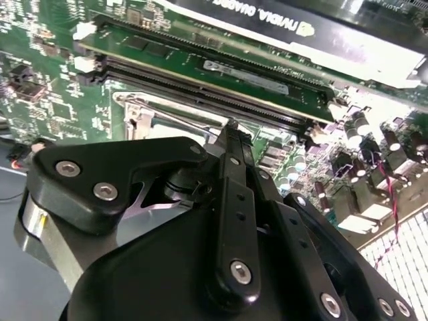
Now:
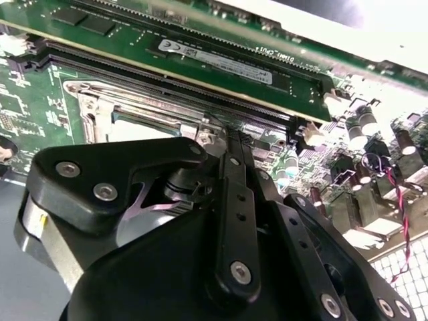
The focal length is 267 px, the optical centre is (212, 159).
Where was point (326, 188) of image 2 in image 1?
[328, 182]
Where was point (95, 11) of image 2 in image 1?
[152, 39]
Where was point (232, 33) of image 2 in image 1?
[256, 55]
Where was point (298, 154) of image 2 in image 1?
[307, 151]
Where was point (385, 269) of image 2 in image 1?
[380, 249]
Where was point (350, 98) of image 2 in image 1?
[347, 105]
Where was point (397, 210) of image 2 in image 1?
[388, 199]
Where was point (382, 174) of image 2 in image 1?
[375, 166]
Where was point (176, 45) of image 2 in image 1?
[215, 64]
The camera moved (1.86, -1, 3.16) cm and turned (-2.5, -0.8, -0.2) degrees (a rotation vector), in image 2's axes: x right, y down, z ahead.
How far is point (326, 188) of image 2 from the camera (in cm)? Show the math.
In image 1: (328, 182)
Lens distortion: small
Corrected for the turn = (328, 182) rotated by (2.5, 0.8, 0.2) degrees = (332, 171)
Shift in y = 171 - 188 = -17 px
Pixels from centre = 171 - 159 = 12 px
Depth = (focal length * move down - pixels from centre * move ahead) / shift = (267 * (-1) - 12 * 3.16) / (-17) = (-267 - 37.92) / (-17) = -304.92 / (-17) = 17.9 cm
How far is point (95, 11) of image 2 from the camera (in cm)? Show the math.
In image 1: (152, 39)
Lens distortion: small
Corrected for the turn = (152, 39) rotated by (2.5, 0.8, 0.2) degrees = (155, 25)
Shift in x = 155 - 95 = 60 px
Pixels from centre = 155 - 212 = -57 px
Depth = (focal length * move right - pixels from centre * move ahead) / shift = (267 * 1.86 - (-57) * 3.16) / 60 = (496.62 - (-180.12)) / 60 = 676.74 / 60 = 11.3 cm
